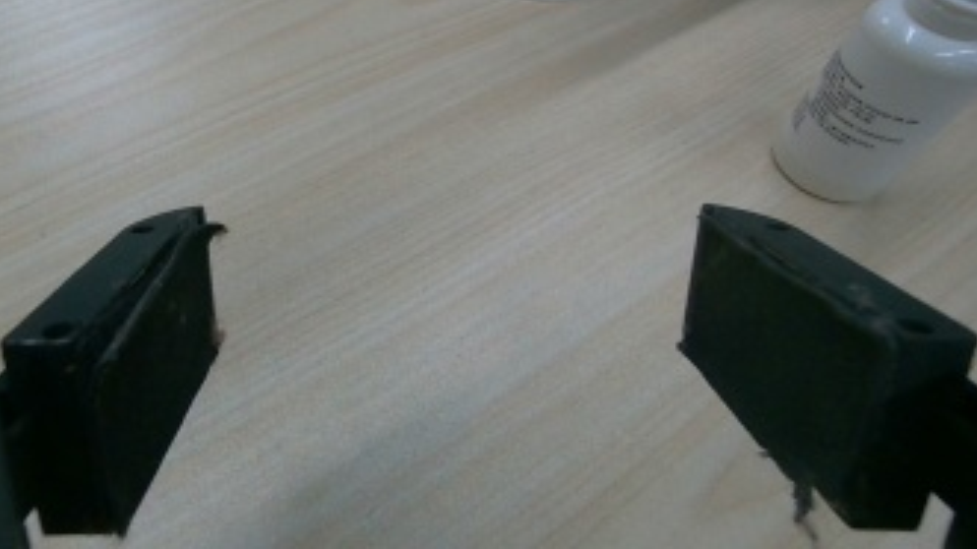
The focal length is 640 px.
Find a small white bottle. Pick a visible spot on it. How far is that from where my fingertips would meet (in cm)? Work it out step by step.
Where the fingertips would meet: at (456, 237), depth ~ 11.4 cm
Small white bottle: at (919, 57), depth ~ 14.6 cm
Ahead = object depth - fingertip depth = 14.6 - 11.4 = 3.2 cm
Right of the fingertips ~ 11.0 cm
Down from the fingertips ~ -3.9 cm
Distance = sqrt(ahead**2 + right**2 + down**2) = sqrt(3.2**2 + 11.0**2 + (-3.9)**2) = 12.1 cm
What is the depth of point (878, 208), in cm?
18.3
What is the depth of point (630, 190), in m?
0.19
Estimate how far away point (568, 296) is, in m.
0.16
